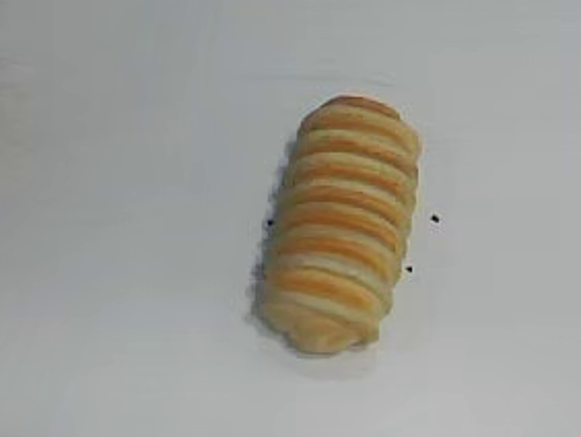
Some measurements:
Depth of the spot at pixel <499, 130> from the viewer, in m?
Approximately 0.547 metres

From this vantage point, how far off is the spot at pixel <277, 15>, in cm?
Approximately 64.0 centimetres

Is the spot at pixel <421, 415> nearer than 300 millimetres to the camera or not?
No

